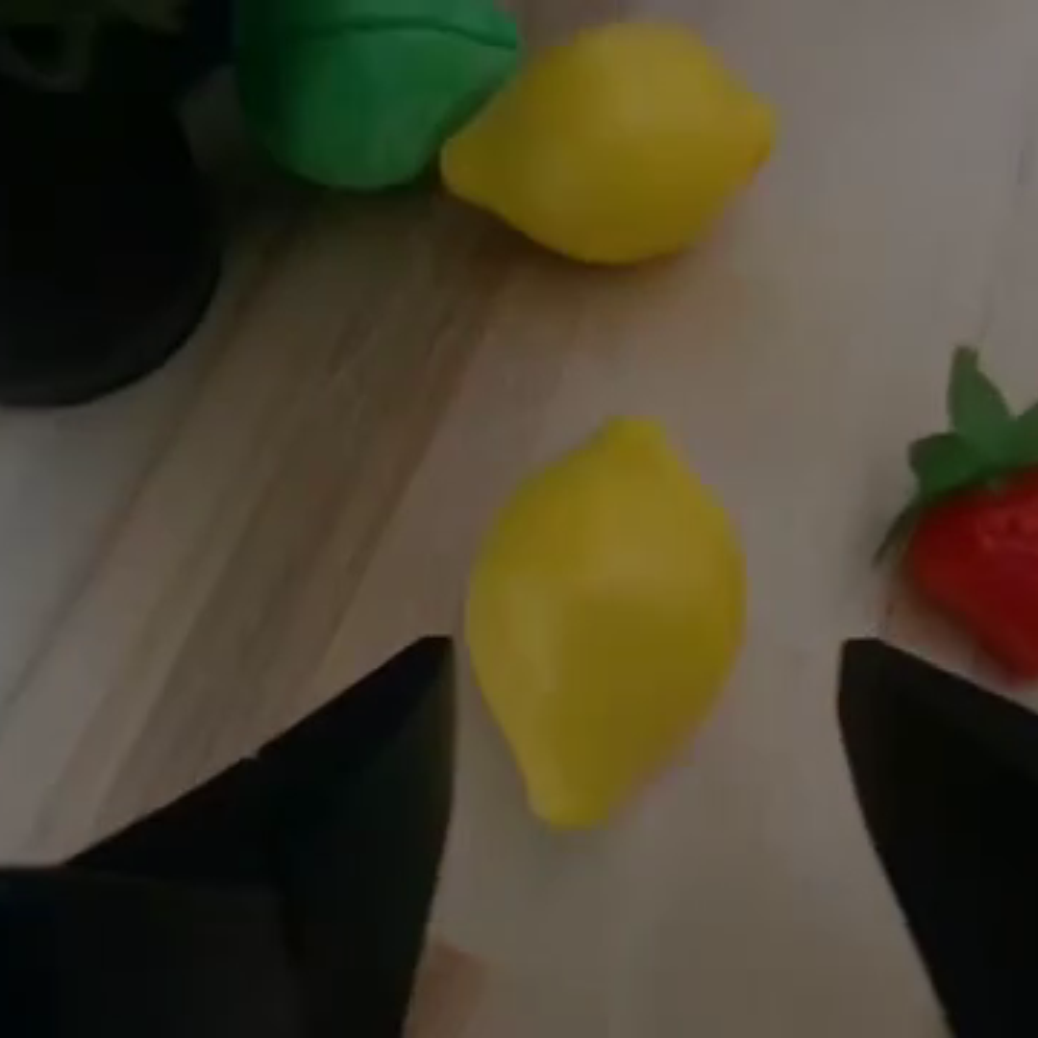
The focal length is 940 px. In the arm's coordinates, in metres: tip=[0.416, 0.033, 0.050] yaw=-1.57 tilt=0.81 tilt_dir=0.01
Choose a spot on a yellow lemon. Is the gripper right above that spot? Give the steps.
Yellow lemon: pixel (606, 612)
Where the gripper would land: (640, 756)
Error right in the picture ≈ -0.005 m
Error up in the picture ≈ 0.017 m
Picture right, in the arm's axes = (cos(yaw), sin(yaw)) = (cos(-1.57), sin(-1.57)) = (0.001, -1.000)
Picture up, in the arm's axes = (-sin(yaw), cos(yaw)) = (1.000, 0.001)
Move = error right × picture right + error up × picture up = -0.005 × (0.001, -1.000) + 0.017 × (1.000, 0.001) = (0.017, 0.005) m
New position = tip + move = (0.416, 0.033) + (0.017, 0.005) = (0.433, 0.038) m
Length of the move = √(0.017² + 0.005²) = 0.018 m
Lined up (within 0.02 m)? 0.018 < 0.02, so yes
